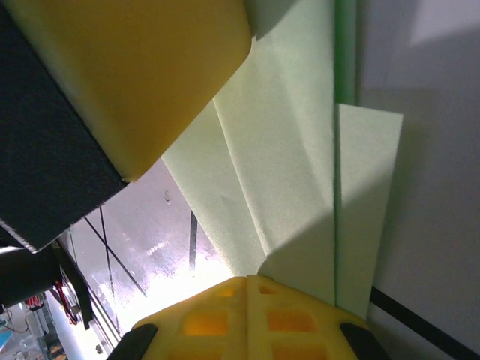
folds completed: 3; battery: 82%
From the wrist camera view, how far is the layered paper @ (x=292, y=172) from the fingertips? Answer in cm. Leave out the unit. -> 5
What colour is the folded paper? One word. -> Green
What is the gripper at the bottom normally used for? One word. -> Grasping
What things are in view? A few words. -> Folded paper, yellow and black object, gripper, wires, pale surface
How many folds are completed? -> 3 folds are completed.
